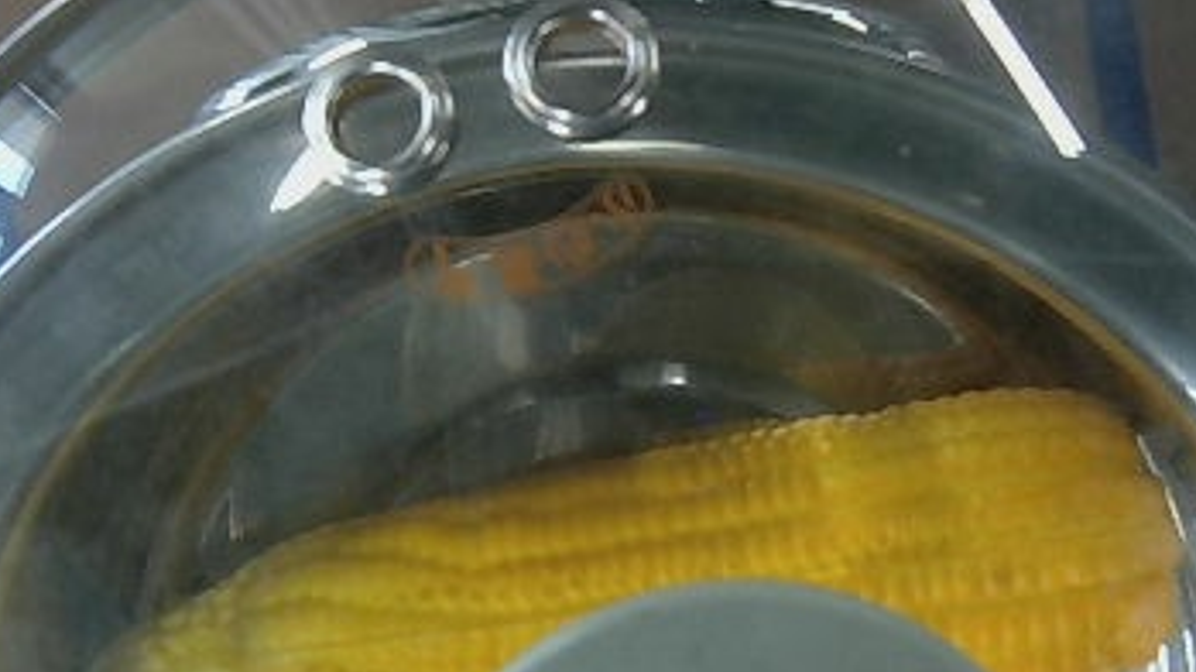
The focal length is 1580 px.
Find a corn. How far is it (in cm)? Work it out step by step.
Location: (649, 553)
Opposite edges: (129, 633), (1179, 528)
Apparent size = sqrt((1179 - 129)^2 + (633 - 528)^2) = 1055 px
Physical size: about 16.3 cm
Distance = focal length * physical size / apparent size = 1580 * 16.3 / 1055 = 24.4 cm
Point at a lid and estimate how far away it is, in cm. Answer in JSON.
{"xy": [35, 660], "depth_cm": 22.9}
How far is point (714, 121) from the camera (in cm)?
21.4
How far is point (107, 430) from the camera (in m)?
0.22
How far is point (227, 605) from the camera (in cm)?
25.5
